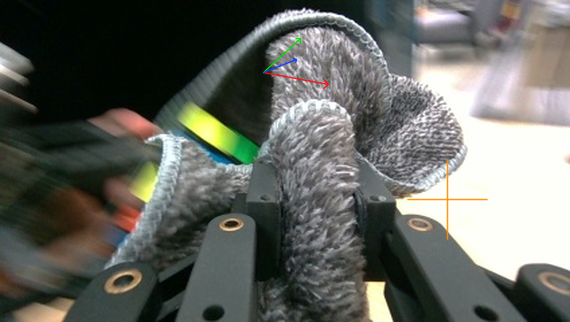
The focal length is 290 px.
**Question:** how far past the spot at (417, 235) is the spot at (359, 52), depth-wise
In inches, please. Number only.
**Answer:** 1.3

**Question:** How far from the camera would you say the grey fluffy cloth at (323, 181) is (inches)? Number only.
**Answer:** 3.1

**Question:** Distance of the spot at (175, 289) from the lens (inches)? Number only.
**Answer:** 2.5

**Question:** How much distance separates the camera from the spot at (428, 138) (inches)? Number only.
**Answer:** 4.4

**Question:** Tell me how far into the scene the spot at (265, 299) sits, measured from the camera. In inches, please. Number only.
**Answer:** 3.0

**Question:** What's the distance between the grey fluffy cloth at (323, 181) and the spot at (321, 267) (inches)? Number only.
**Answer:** 0.9

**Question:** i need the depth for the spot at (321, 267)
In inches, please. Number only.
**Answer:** 2.8

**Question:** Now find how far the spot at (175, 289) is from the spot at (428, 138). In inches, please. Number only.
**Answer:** 4.0

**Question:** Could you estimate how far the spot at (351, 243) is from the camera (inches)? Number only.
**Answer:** 2.9

